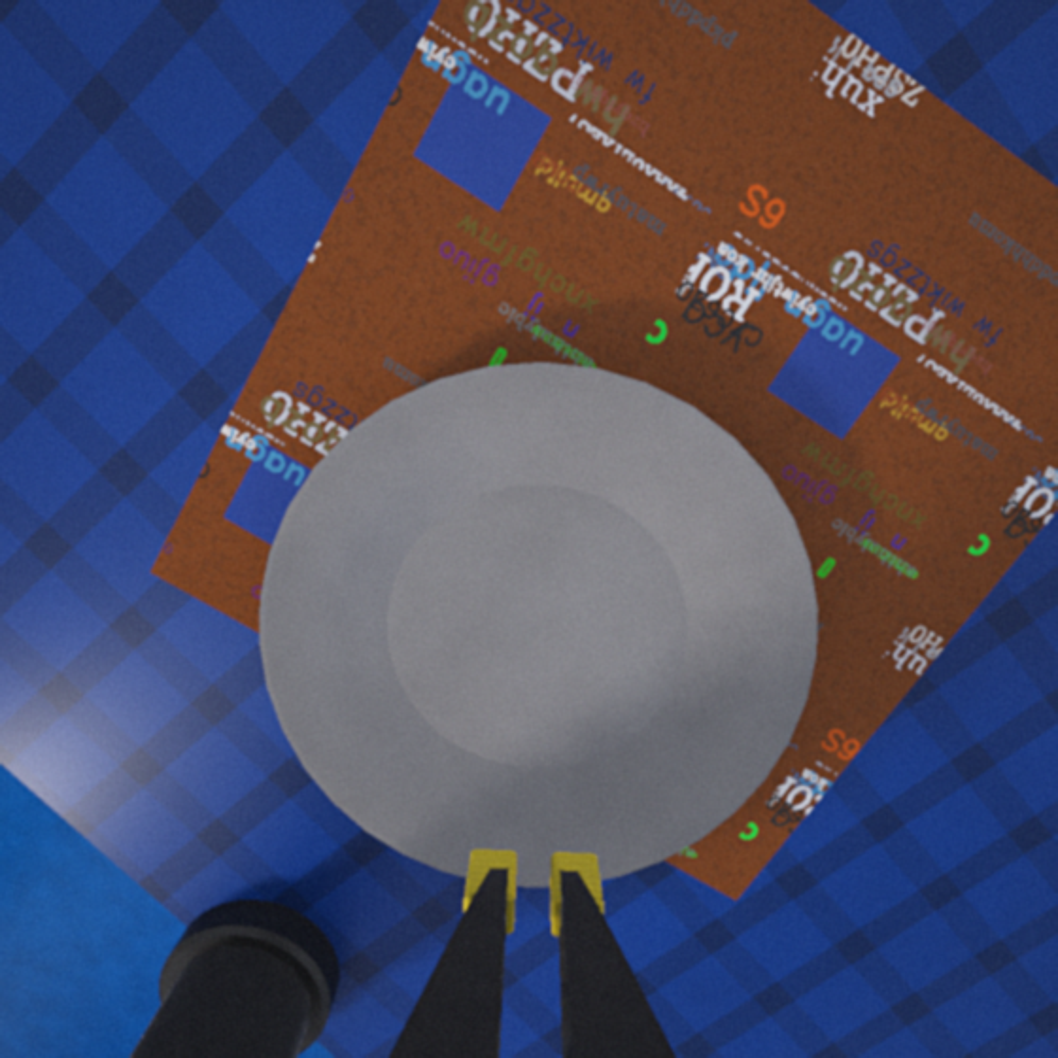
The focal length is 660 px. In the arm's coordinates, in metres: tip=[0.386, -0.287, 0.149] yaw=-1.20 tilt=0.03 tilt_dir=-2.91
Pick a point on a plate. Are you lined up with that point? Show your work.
Plate: pixel (539, 622)
Where the gripper would land: (536, 607)
Error right in the image ~ 0.002 m
Error up in the image ~ -0.007 m
Image right, in the arm's axes = (cos(yaw), sin(yaw)) = (cos(-1.20), sin(-1.20)) = (0.362, -0.932)
Image up, in the arm's axes = (-sin(yaw), cos(yaw)) = (0.932, 0.362)
Move = error right * image right + error up * image up = 0.002 * (0.362, -0.932) + (-0.007) * (0.932, 0.362) = (-0.006, -0.004) m
Goal = tip + move = (0.386, -0.287) + (-0.006, -0.004) = (0.380, -0.291) m
Distance to move = sqrt((-0.006)**2 + (-0.004)**2) = 0.007 m
Lined up (within 0.02 m)? 0.007 < 0.02, so yes
